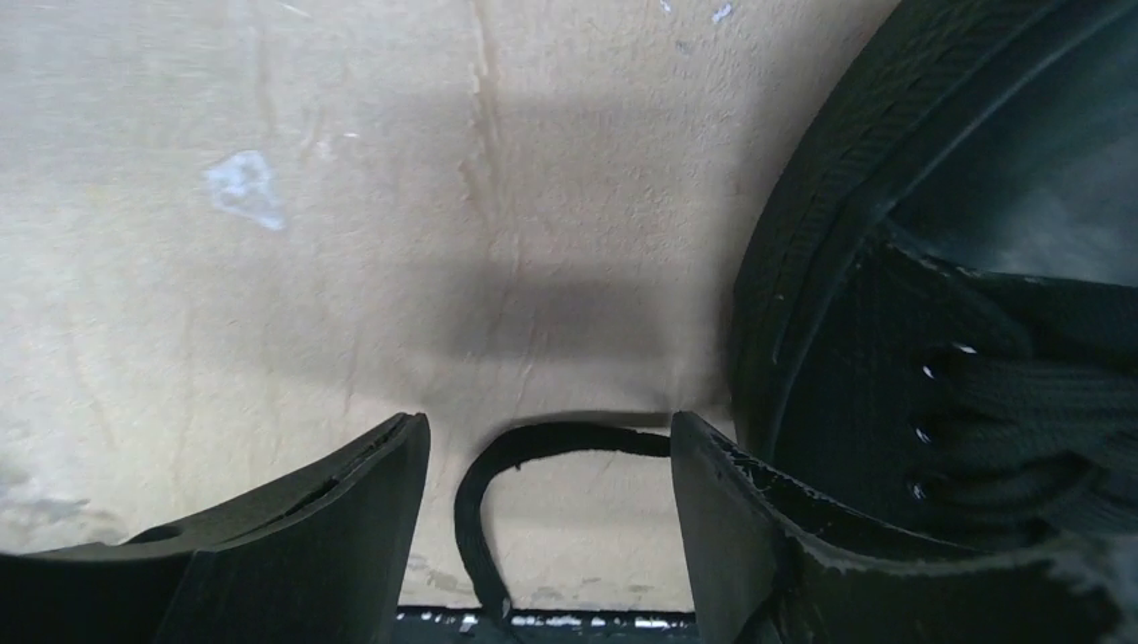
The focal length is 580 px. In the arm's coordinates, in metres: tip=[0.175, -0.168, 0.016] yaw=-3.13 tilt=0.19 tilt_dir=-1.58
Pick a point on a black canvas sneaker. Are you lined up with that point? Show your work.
Black canvas sneaker: at (874, 403)
Going straight down, the gripper lands at: (548, 402)
Error right in the image: about 0.061 m
Error up in the image: about 0.035 m
Image right, in the arm's axes = (cos(yaw), sin(yaw)) = (cos(-3.13), sin(-3.13)) = (-1.000, -0.012)
Image up, in the arm's axes = (-sin(yaw), cos(yaw)) = (0.012, -1.000)
Move = error right * image right + error up * image up = 0.061 * (-1.000, -0.012) + 0.035 * (0.012, -1.000) = (-0.061, -0.036) m
New position = tip + move = (0.175, -0.168) + (-0.061, -0.036) = (0.114, -0.204) m
Distance to move = sqrt((-0.061)^2 + (-0.036)^2) = 0.071 m
Lined up (within 0.02 m)? 0.071 >= 0.02, so no
